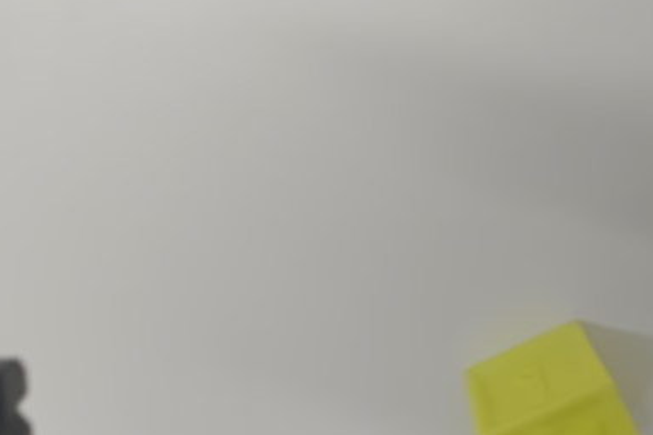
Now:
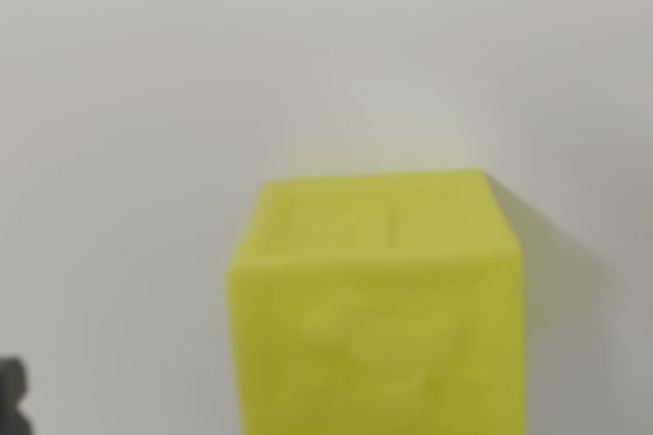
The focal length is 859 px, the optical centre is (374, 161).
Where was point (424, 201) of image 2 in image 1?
[554, 359]
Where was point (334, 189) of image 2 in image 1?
[504, 365]
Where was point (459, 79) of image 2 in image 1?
[544, 280]
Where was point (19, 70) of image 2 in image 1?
[322, 366]
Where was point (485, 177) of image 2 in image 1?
[579, 325]
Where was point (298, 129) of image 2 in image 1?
[471, 338]
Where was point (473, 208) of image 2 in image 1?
[580, 355]
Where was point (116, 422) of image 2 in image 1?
out of view
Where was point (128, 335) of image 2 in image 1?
out of view
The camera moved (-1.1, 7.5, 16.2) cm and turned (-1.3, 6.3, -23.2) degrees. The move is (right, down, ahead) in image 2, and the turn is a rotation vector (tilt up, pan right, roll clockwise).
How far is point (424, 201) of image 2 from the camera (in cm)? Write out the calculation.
Match in image 1: (554, 359)
Lens distortion: small
Corrected for the turn = (554, 359) rotated by (1.3, -6.3, 23.2) degrees = (373, 372)
Shift in y = 372 - 201 = 171 px
Pixels from centre = 372 - 161 = 211 px
Depth = (focal length × move down - pixels from centre × move ahead) / shift = (859 × 7.5 - 211 × 16.2) / 171 = (6442.5 - 3418.2) / 171 = 3024.3 / 171 = 17.7 cm
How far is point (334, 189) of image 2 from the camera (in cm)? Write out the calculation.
Match in image 1: (504, 365)
Lens distortion: small
Corrected for the turn = (504, 365) rotated by (1.3, -6.3, 23.2) degrees = (325, 360)
Shift in y = 360 - 189 = 171 px
Pixels from centre = 360 - 161 = 199 px
Depth = (focal length × move down - pixels from centre × move ahead) / shift = (859 × 7.5 - 199 × 16.2) / 171 = (6442.5 - 3223.8) / 171 = 3218.7 / 171 = 18.8 cm
